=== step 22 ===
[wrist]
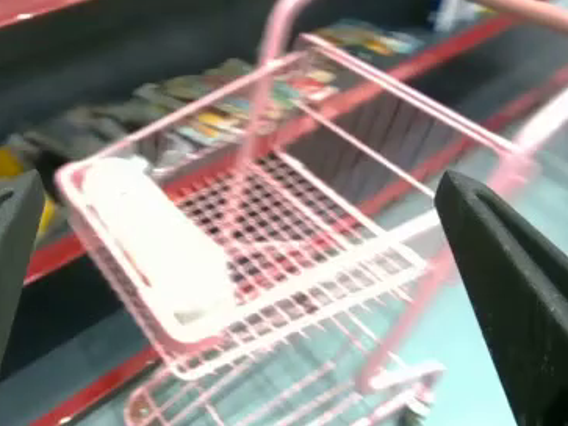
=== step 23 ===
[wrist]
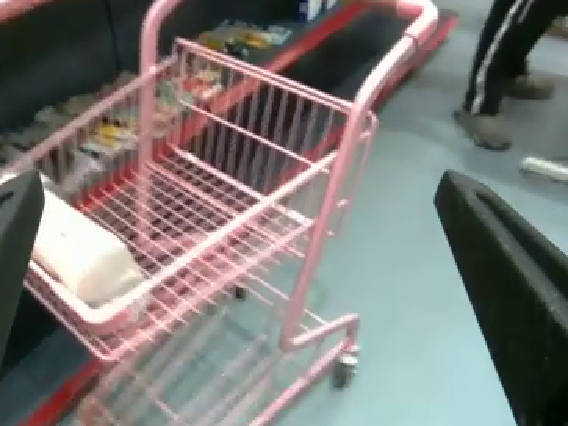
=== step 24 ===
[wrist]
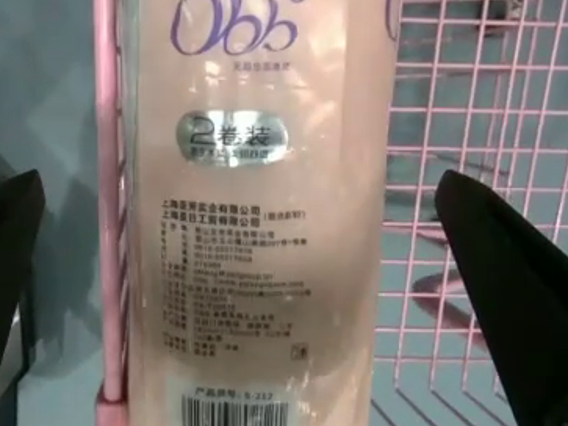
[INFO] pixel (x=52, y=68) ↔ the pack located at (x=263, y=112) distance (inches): 30.2
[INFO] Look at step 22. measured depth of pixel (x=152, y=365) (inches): 45.2
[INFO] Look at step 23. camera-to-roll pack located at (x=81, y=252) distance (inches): 21.1
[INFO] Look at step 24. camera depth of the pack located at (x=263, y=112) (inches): 4.9
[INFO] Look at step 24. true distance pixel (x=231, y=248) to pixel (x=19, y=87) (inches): 31.1
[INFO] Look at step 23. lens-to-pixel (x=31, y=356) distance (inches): 44.3
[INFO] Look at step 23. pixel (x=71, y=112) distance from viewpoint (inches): 42.3
